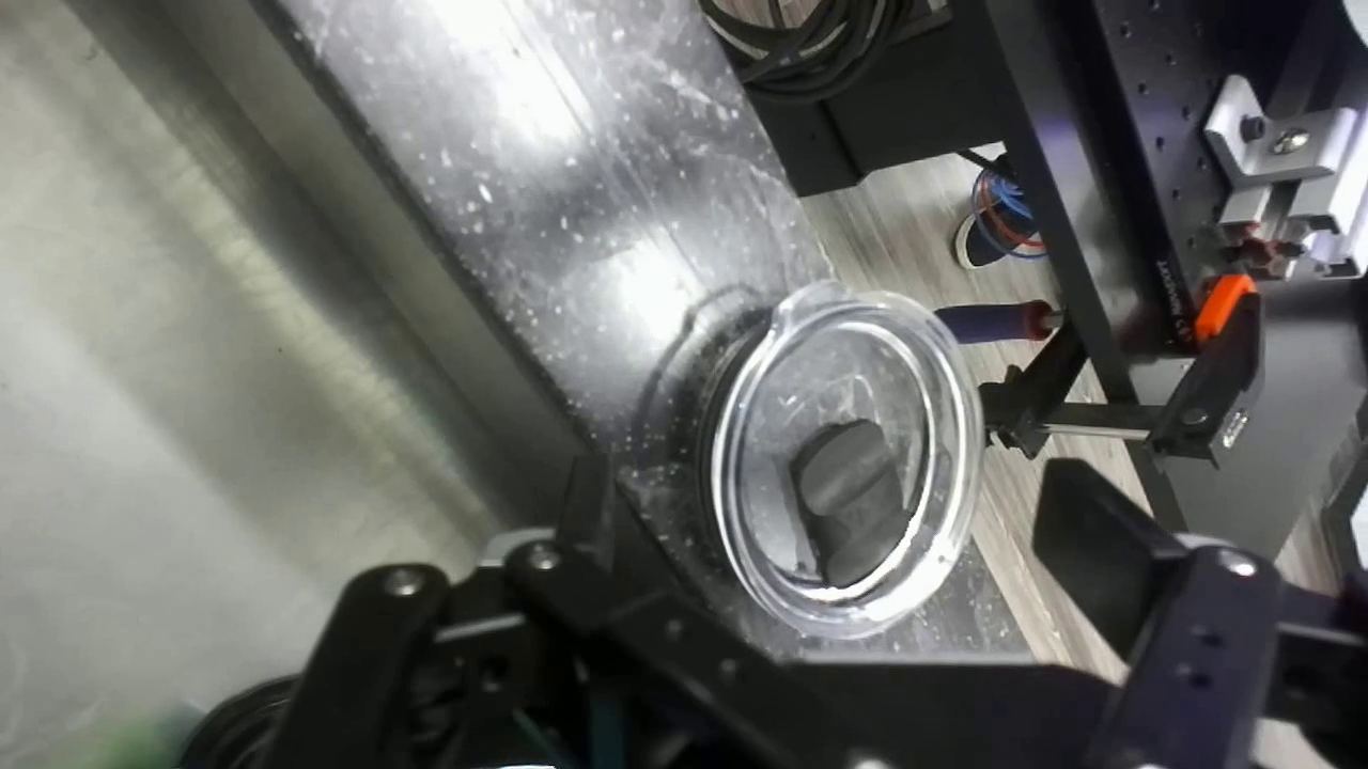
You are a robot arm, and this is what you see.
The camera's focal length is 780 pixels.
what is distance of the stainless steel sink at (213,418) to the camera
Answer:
25.9 cm
